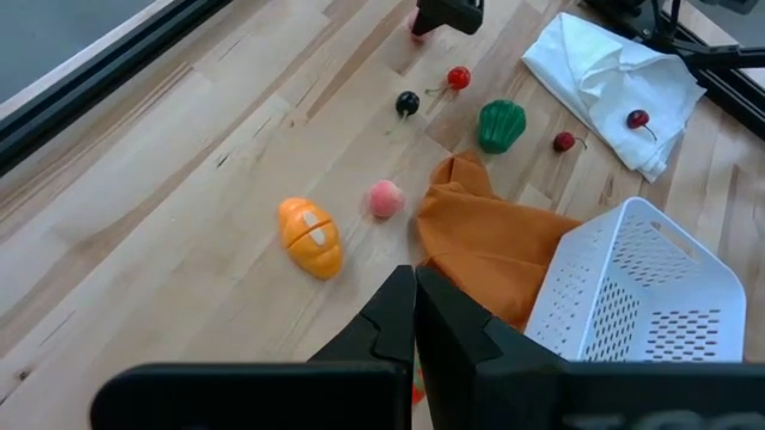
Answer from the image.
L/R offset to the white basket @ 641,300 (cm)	26.6 right
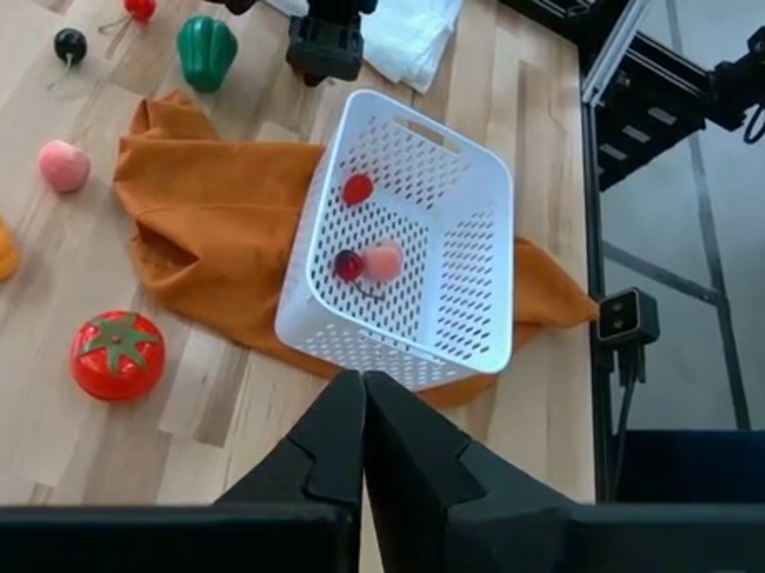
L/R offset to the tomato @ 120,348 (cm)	12.6 left
